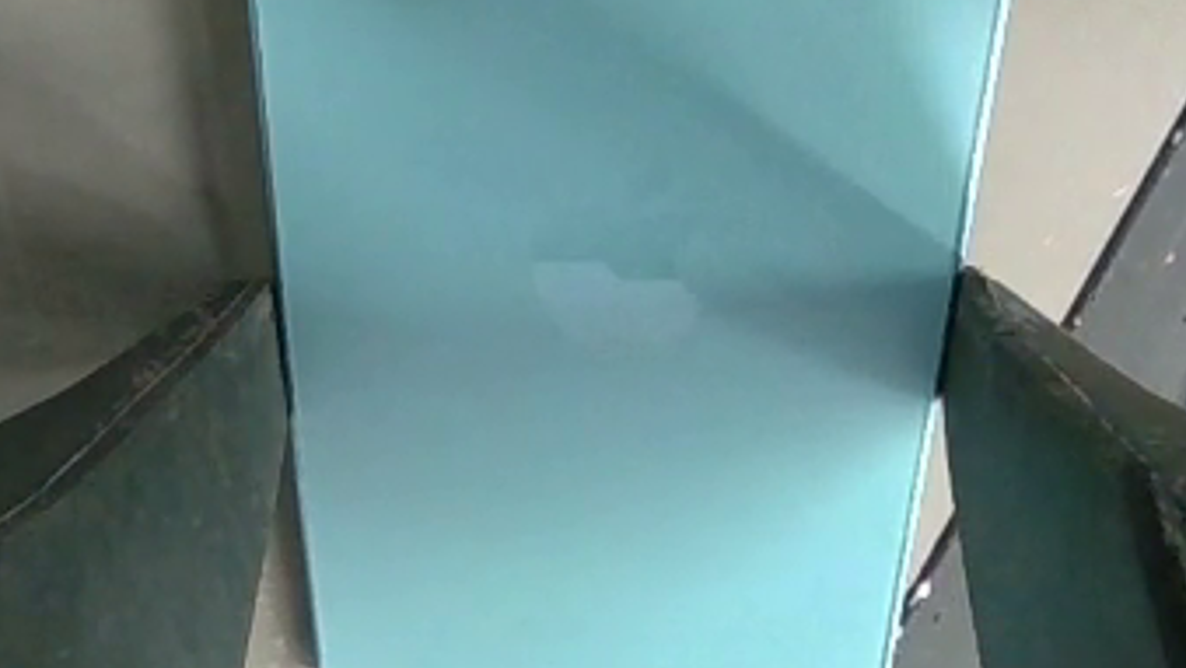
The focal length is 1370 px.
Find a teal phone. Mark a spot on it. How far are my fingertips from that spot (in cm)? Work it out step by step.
Where the fingertips would meet: pixel (611, 318), depth ≈ 14.9 cm
Teal phone: pixel (627, 71), depth ≈ 12.8 cm
Ahead = object depth - fingertip depth = 12.8 - 14.9 = -2.1 cm
Right of the fingertips ≈ 0.1 cm
Down from the fingertips ≈ -2.6 cm
Straight-line distance = sqrt(ahead^2 + right^2 + down^2) = sqrt((-2.1)^2 + 0.1^2 + (-2.6)^2) = 3.3 cm
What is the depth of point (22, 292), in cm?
13.4
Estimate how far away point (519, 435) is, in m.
0.15
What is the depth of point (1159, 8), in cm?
24.5
